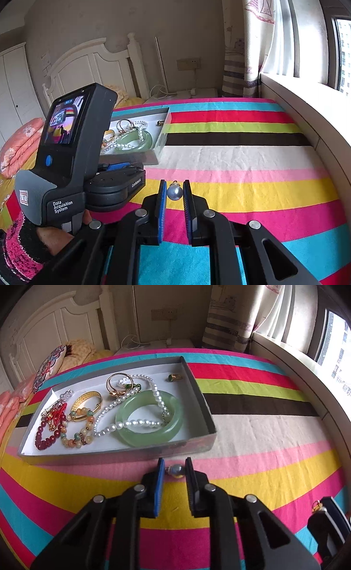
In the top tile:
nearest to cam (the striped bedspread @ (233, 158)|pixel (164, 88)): the striped bedspread @ (233, 158)
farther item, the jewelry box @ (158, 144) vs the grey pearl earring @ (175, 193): the jewelry box
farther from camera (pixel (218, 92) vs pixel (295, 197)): pixel (218, 92)
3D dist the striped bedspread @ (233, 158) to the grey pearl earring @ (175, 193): 14.3 centimetres
